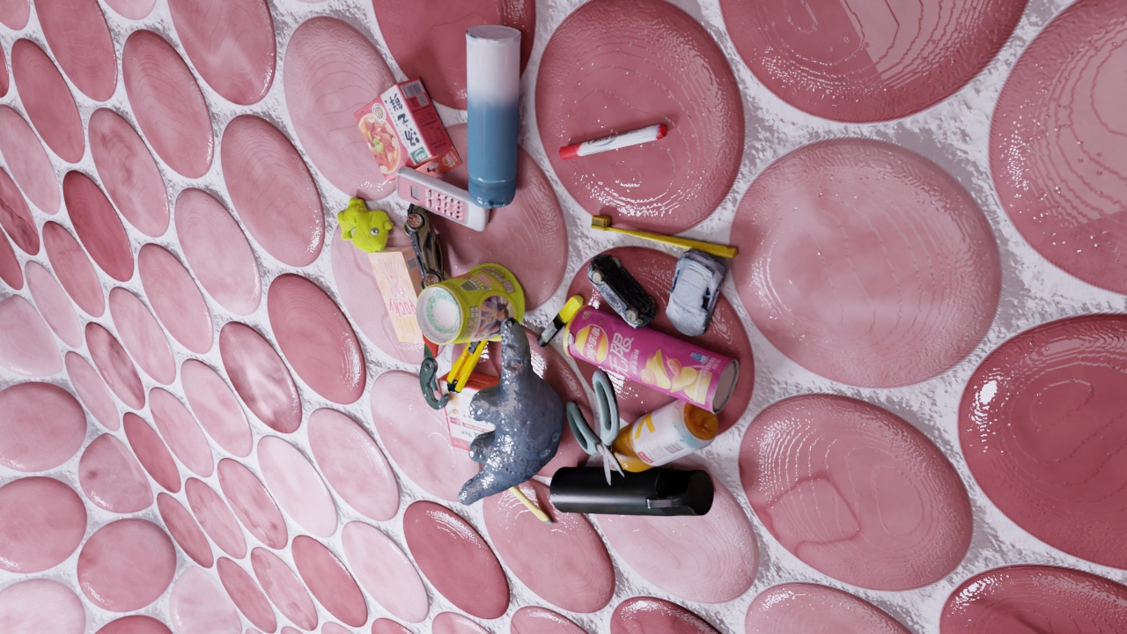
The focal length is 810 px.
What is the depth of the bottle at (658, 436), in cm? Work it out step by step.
Edges: (617, 460), (715, 414)
Actual size across the line of sight ≈ 14.0 cm
Size in the image = √((715 − 617)² + (460 − 414)²) = 108 px
Depth = focal length × actual size / size in the image = 810 × 14.0 / 108 = 105.0 cm
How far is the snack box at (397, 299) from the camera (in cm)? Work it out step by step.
Edges: (388, 247), (417, 344)
Actual size across the line of sight ≈ 15.9 cm
Size in the image = √((417 − 388)² + (344 − 247)²) = 101 px
Depth = focal length × actual size / size in the image = 810 × 15.9 / 101 = 127.5 cm
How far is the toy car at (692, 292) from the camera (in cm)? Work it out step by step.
Edges: (707, 253), (682, 333)
Actual size across the line of sight ≈ 9.7 cm
Size in the image = √((707 − 682)² + (333 − 253)²) = 84 px
Depth = focal length × actual size / size in the image = 810 × 9.7 / 84 = 93.5 cm
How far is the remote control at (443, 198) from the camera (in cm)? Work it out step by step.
Edges: (396, 180), (488, 218)
Actual size across the line of sight ≈ 13.5 cm
Size in the image = √((488 − 396)² + (218 − 180)²) = 100 px
Depth = focal length × actual size / size in the image = 810 × 13.5 / 100 = 109.3 cm
